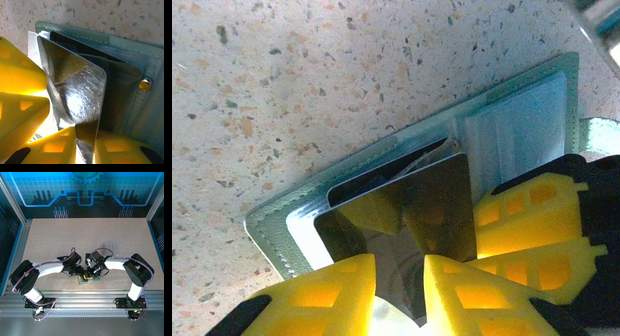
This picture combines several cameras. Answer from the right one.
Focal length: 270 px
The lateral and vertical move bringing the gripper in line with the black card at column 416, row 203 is 0.6 centimetres right and 2.1 centimetres up.
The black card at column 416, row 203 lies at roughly 9.1 centimetres from the camera.
